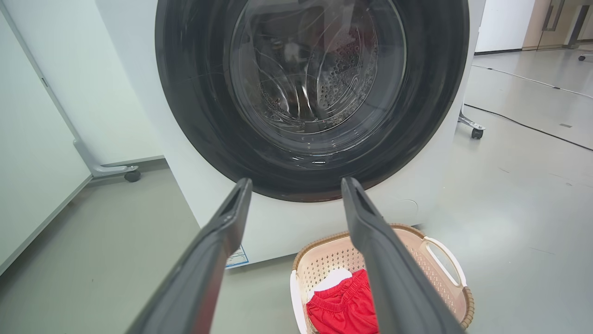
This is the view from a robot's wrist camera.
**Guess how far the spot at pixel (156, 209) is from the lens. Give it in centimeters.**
Approximately 90.8 cm.

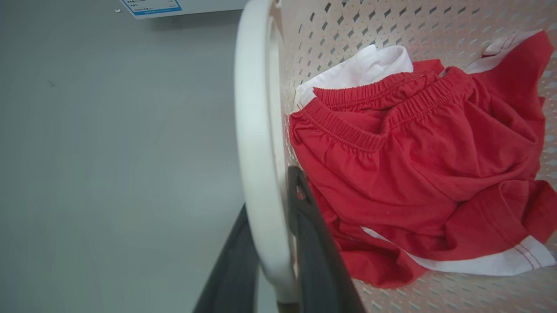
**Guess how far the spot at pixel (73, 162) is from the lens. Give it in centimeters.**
Approximately 22.8 cm.

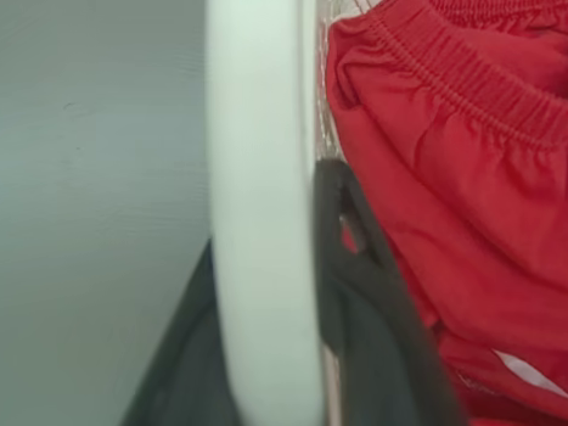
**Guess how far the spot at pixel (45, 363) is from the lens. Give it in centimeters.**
Approximately 29.7 cm.

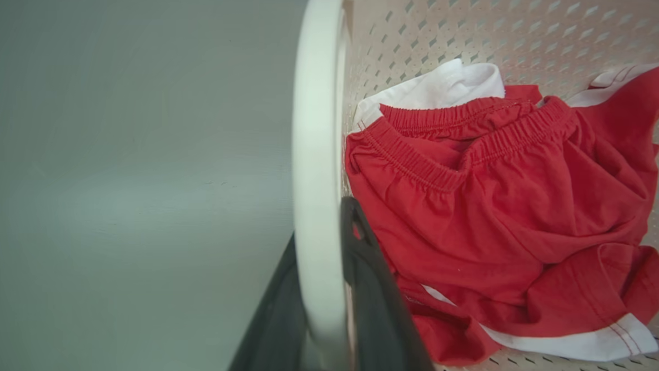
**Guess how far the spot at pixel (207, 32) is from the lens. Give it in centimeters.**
Approximately 37.1 cm.

